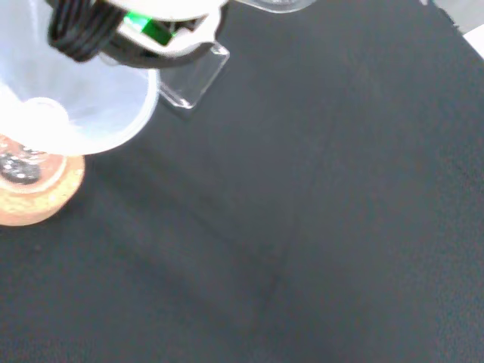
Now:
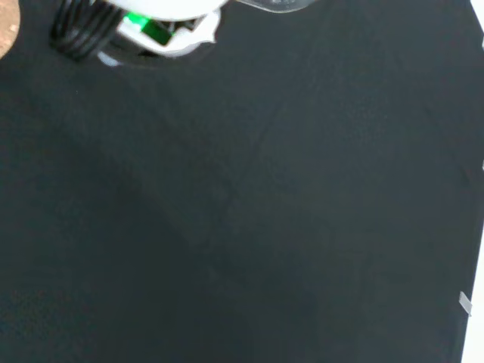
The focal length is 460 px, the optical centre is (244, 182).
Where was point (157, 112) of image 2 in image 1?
[196, 214]
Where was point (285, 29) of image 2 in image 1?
[300, 125]
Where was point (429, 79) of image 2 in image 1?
[452, 142]
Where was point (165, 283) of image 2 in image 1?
out of view
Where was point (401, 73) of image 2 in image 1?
[421, 142]
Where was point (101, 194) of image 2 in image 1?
[155, 293]
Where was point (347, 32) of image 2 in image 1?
[360, 115]
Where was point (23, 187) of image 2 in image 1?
[91, 295]
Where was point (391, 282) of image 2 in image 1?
[453, 347]
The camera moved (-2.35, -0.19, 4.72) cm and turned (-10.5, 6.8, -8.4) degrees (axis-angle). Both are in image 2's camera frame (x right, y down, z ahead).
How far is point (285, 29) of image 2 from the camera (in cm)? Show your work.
Match in image 1: (300, 125)
Lens distortion: small
Without the rotation = (300, 125) rotated by (10.5, -6.8, 8.4) degrees = (261, 43)
Parallax in x = 261 - 285 = -24 px
Pixels from centre = 261 - 244 = 17 px
Depth = (focal length · move right - pixels from centre · move ahead) / parallax = (460 · (-2.35) - 17 · 4.72) / (-24) = (-1081 - 80.24) / (-24) = -1161.24 / (-24) = 48.4 cm
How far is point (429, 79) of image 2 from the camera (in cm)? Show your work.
Match in image 1: (452, 142)
Lens distortion: small
Without the rotation = (452, 142) rotated by (10.5, -6.8, 8.4) degrees = (403, 86)
Parallax in x = 403 - 429 = -26 px
Pixels from centre = 403 - 244 = 159 px
Depth = (focal length · move right - pixels from centre · move ahead) / parallax = (460 · (-2.35) - 159 · 4.72) / (-26) = (-1081 - 750.48) / (-26) = -1831.48 / (-26) = 70.4 cm
